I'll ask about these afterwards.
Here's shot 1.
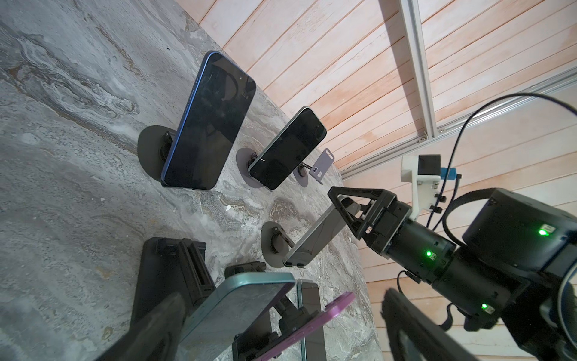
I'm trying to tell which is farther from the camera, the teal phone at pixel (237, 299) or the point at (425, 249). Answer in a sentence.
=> That would be the point at (425, 249).
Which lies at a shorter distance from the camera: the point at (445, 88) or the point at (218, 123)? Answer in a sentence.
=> I'd say the point at (218, 123).
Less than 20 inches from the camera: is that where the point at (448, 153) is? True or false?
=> false
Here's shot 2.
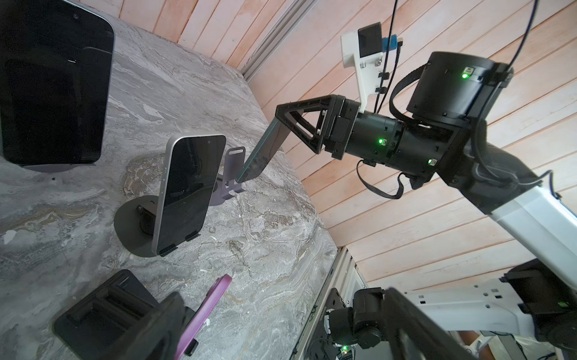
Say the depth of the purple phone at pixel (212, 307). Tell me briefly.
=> Around 5.8 inches.
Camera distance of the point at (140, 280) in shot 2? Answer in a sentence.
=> I'd estimate 9.7 inches.
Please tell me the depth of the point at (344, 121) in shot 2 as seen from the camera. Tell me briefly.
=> Somewhere near 9.2 inches.
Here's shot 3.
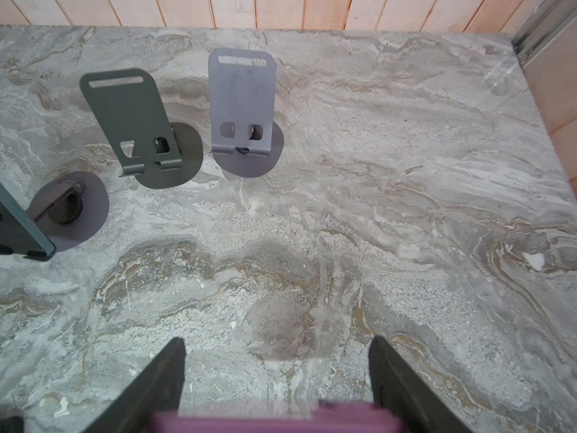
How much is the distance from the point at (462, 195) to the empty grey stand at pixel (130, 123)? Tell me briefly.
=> Roughly 13.9 inches.
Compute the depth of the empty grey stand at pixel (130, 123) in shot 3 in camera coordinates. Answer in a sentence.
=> That's 8.2 inches.
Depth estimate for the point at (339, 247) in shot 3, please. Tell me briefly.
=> Roughly 10.2 inches.
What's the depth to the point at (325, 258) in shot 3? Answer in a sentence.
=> It's about 10.0 inches away.
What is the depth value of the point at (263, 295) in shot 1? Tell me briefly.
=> Looks like 5.7 inches.
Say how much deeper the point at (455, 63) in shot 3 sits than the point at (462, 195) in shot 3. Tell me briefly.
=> Something like 2.5 inches.
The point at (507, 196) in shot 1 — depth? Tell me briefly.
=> 7.3 inches from the camera.
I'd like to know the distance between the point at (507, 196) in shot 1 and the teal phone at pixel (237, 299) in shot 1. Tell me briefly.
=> About 9.8 inches, straight-line.
